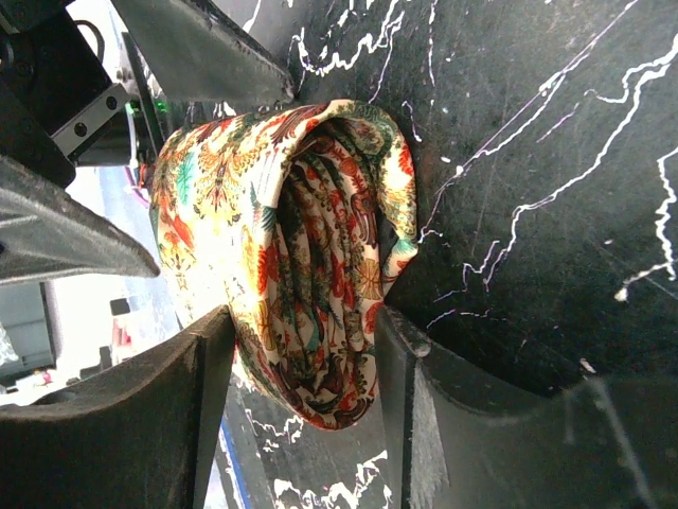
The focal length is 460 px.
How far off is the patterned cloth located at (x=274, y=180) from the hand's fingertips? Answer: ~56 millimeters
